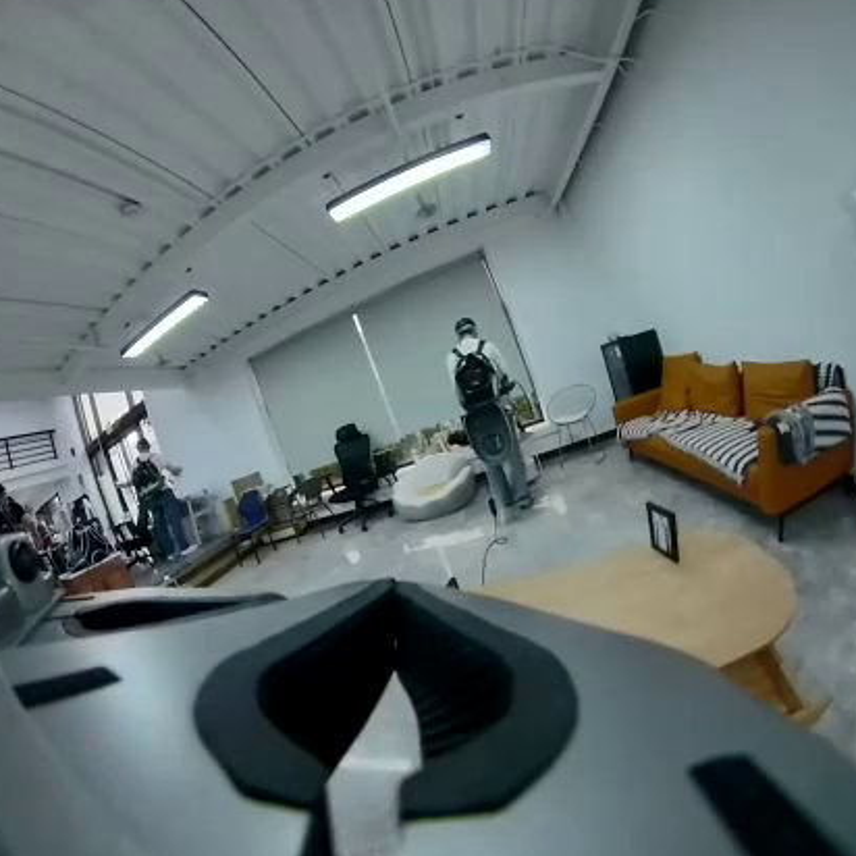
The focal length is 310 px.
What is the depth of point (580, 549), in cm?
160.6
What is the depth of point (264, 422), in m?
4.149
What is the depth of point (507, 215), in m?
3.012
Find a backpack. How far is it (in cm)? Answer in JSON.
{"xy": [474, 372], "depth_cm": 234.8}
